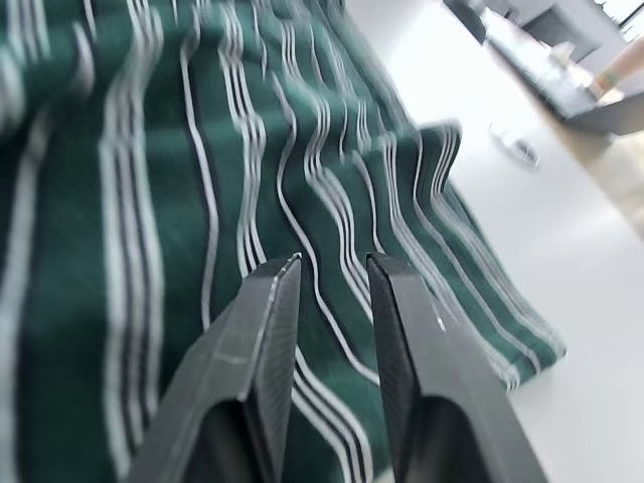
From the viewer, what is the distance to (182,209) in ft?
0.334

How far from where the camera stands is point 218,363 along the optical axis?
2.25 inches

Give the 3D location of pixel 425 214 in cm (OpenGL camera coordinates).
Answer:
(5.4, 2.2, -16.7)

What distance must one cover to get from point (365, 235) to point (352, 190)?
0.94 inches

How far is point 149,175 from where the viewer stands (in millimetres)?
103

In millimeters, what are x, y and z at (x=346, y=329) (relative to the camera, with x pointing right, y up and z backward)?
(8, -29, -117)

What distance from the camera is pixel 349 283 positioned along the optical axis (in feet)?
0.414

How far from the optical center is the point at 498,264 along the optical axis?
0.176 metres

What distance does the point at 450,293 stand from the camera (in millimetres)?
156

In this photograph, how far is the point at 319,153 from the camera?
0.489ft

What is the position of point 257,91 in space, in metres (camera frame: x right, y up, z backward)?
(-0.034, 0.080, -0.151)

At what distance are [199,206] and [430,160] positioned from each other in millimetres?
131

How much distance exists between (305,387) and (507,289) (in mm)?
128

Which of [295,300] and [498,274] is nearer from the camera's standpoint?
[295,300]

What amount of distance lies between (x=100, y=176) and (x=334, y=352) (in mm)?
97

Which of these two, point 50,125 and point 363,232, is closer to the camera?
point 50,125

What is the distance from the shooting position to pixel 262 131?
13.4 cm

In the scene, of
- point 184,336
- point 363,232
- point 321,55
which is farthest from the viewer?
point 321,55

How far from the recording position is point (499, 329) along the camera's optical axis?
6.04 inches

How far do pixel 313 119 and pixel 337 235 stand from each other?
0.218 feet

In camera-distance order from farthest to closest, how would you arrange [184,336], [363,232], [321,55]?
[321,55]
[363,232]
[184,336]

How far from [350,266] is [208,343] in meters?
0.078

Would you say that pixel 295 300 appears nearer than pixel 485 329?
Yes
